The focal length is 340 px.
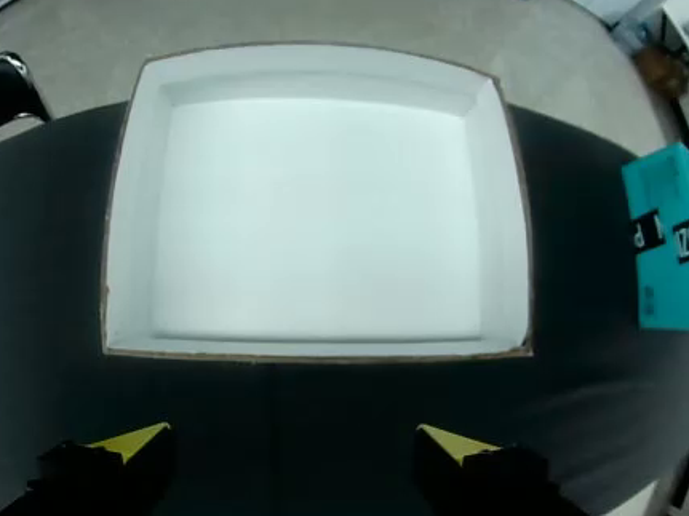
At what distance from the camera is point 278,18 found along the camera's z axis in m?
1.304

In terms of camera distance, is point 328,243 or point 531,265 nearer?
point 531,265

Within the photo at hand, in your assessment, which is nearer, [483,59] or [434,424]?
[434,424]

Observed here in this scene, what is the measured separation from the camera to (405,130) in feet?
1.281

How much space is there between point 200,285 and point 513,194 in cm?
33.6

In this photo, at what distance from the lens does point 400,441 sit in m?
0.338

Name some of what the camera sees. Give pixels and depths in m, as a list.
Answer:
- open white rectangular cardboard box (123,232): 0.255 m

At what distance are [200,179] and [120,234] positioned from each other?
0.122 metres

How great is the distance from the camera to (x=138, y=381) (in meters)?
0.307

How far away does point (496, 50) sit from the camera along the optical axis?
130.6cm

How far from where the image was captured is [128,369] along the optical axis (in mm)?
307

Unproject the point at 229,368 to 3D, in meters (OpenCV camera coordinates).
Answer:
(-0.120, 0.115, 0.325)

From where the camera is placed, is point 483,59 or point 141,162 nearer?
point 141,162

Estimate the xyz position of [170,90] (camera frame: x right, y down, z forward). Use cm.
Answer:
(-19.1, -20.4, 32.1)

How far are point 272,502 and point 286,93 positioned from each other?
0.481 metres

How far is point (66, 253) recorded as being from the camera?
1.029ft

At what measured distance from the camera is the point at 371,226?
36.7 cm

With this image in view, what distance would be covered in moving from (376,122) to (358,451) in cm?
38.1
